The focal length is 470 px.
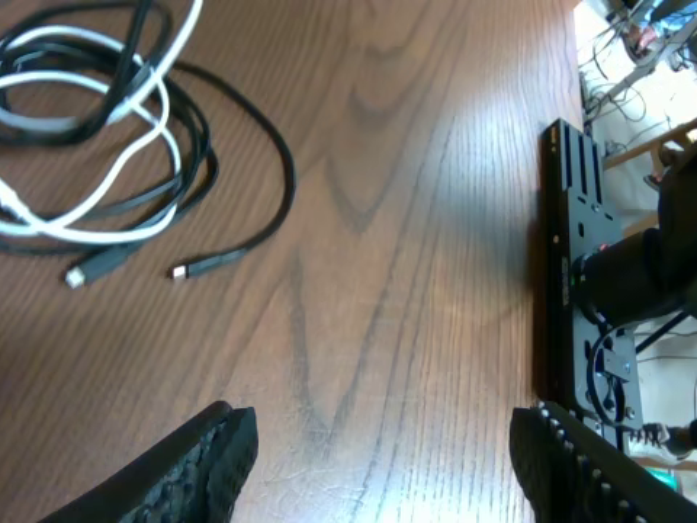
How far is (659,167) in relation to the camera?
194.5 cm

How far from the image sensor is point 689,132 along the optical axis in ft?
6.262

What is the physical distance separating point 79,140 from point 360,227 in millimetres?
168

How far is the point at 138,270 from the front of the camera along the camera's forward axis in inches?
9.69

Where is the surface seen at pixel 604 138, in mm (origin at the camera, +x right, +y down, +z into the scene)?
(1361, -651, 2391)

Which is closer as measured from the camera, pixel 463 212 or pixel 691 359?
pixel 463 212

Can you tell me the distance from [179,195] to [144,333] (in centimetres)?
8.0

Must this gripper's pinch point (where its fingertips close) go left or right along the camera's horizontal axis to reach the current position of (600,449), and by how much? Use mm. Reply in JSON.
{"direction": "right", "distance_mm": 32}

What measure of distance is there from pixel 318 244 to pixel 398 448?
5.13 inches

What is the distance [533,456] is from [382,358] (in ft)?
0.644

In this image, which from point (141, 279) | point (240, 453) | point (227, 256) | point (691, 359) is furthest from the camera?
point (691, 359)

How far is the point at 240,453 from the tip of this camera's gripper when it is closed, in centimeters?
3.0

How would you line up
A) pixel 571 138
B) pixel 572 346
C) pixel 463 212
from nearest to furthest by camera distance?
1. pixel 572 346
2. pixel 463 212
3. pixel 571 138

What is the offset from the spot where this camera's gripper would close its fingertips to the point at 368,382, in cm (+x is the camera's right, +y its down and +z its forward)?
(0.5, 3.7, 18.1)

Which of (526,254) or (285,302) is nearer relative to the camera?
(285,302)

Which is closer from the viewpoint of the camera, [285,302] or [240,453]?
[240,453]

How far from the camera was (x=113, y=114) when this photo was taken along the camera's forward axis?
10.81 inches

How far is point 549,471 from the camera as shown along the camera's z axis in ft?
0.275

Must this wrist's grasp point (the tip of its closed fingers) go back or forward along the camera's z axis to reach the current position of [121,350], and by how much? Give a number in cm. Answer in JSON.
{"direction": "forward", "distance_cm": 13.3}

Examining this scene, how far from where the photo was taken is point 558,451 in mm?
80

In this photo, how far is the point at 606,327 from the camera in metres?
0.340

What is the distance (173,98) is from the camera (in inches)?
11.68

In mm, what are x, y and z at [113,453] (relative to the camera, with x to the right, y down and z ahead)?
(-100, 83, 210)

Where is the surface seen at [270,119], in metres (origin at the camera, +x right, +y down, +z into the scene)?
(-0.052, -0.096, 0.325)

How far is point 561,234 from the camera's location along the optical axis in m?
0.389

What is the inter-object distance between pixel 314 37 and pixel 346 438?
0.303 metres

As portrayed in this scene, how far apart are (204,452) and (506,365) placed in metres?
0.284
